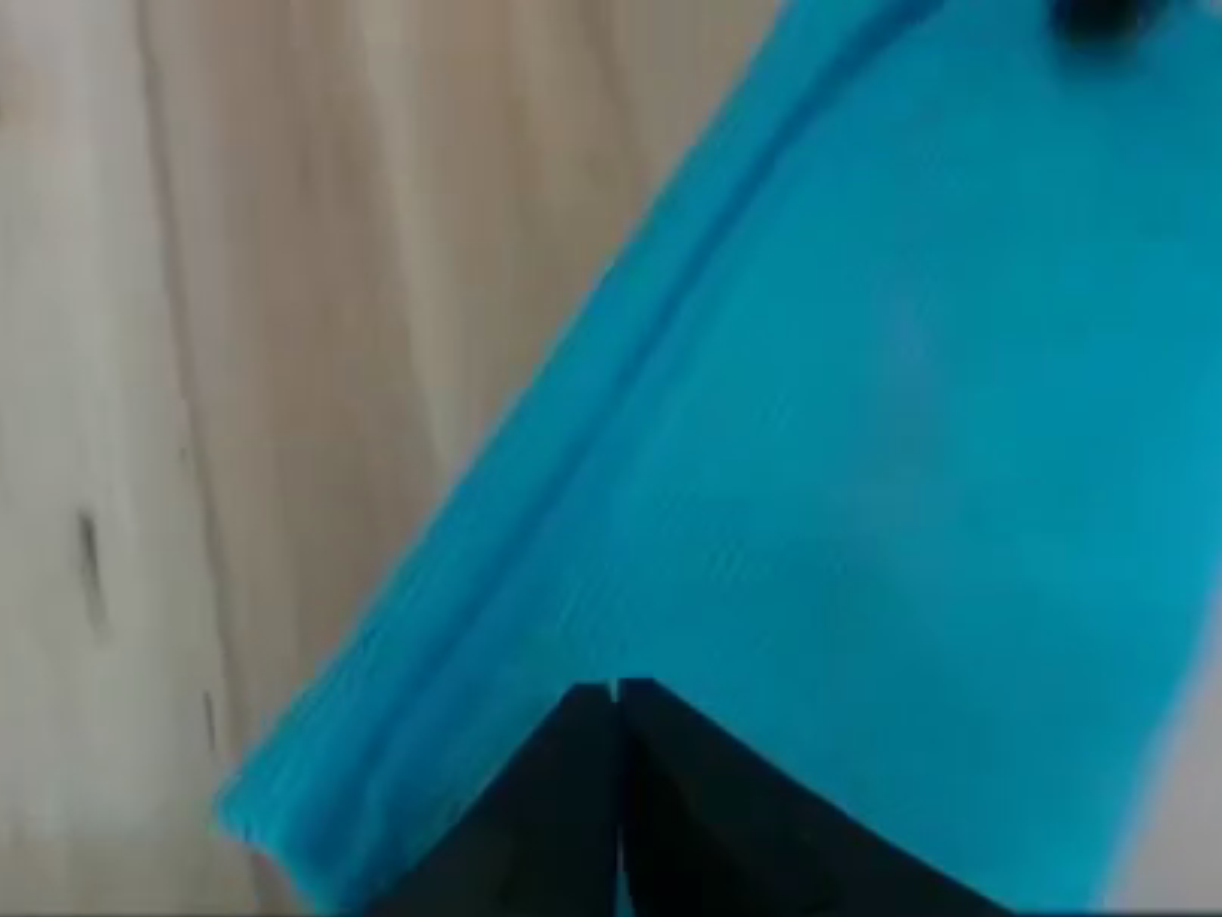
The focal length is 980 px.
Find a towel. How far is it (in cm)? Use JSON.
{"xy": [854, 494], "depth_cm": 15.3}
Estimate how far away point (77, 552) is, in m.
0.14
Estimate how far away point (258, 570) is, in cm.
13.9
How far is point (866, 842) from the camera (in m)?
0.07
